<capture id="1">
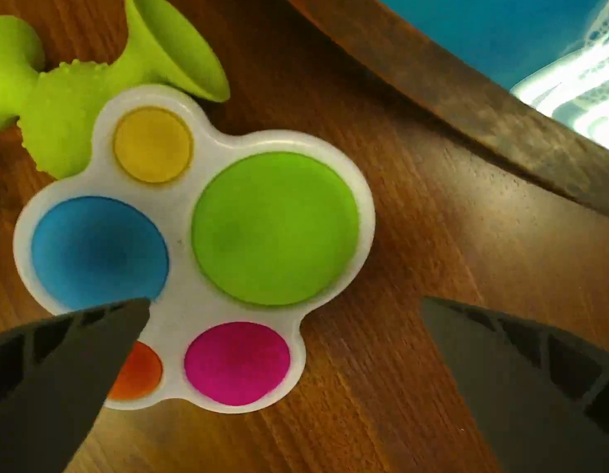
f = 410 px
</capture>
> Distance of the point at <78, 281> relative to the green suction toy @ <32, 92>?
7 centimeters
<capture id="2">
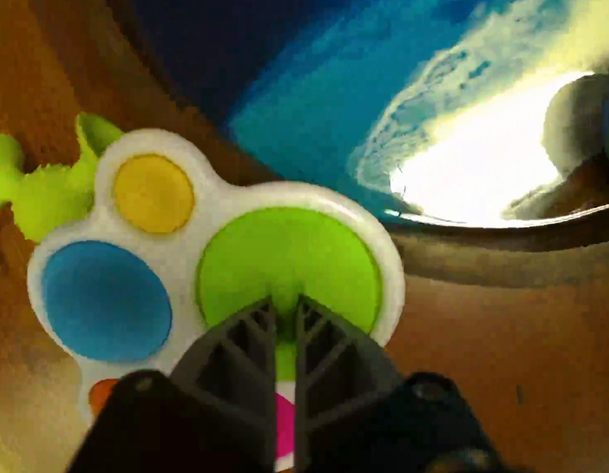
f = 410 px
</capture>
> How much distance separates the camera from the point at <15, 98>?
23 centimeters
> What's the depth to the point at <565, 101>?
19 centimeters
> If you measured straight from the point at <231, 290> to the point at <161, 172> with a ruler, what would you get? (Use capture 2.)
4 centimeters
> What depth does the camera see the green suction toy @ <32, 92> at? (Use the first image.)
13 centimeters
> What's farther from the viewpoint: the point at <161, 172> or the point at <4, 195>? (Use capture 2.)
the point at <4, 195>
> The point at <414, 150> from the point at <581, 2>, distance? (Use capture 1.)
7 centimeters
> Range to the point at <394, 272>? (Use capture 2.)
12 centimeters
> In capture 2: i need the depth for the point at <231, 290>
12 centimeters
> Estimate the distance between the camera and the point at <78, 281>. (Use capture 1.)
14 centimeters
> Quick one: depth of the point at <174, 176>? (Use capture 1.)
13 centimeters
